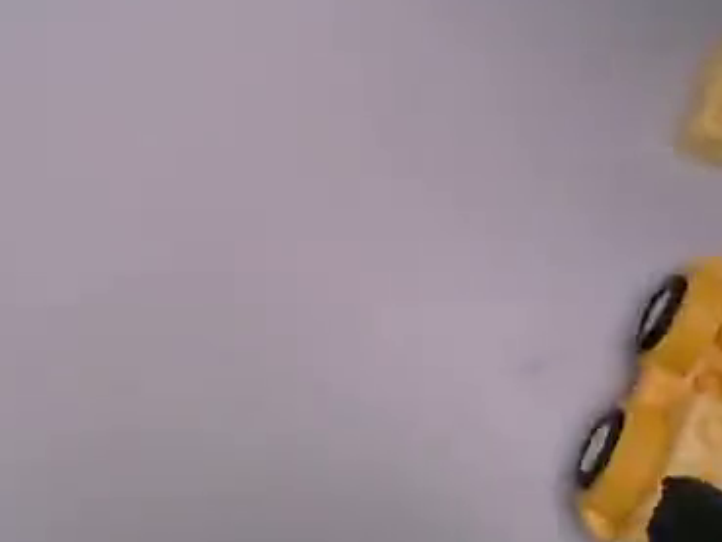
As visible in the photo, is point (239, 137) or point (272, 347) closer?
point (272, 347)

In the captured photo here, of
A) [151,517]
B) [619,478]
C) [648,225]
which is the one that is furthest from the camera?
[648,225]

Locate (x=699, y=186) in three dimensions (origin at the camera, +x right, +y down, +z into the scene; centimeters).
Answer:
(11.7, -3.0, 27.8)

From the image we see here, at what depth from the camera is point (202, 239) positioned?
27.8 centimetres

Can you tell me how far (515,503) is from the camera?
0.252 metres

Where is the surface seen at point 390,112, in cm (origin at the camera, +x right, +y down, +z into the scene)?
(1.1, -6.0, 28.9)

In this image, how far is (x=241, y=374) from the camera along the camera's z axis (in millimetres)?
265

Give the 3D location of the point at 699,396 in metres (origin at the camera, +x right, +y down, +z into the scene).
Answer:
(0.094, 0.035, 0.224)

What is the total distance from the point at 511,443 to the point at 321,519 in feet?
0.219

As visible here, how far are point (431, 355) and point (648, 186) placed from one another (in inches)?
3.83

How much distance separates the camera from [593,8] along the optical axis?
297mm

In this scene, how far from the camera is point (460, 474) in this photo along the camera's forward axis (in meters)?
0.255

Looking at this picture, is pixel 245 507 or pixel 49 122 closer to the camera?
pixel 245 507

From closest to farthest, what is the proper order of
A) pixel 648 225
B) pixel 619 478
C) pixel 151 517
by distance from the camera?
1. pixel 619 478
2. pixel 151 517
3. pixel 648 225

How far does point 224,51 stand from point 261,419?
0.474 ft

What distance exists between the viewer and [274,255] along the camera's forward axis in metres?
0.276

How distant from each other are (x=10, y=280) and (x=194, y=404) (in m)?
0.087

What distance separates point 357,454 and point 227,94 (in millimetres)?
144

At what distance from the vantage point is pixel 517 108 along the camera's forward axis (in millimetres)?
288

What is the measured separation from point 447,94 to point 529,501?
0.481ft

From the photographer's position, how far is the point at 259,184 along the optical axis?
28.3 cm

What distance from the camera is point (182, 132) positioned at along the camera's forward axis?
0.290 meters

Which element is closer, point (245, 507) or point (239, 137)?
point (245, 507)
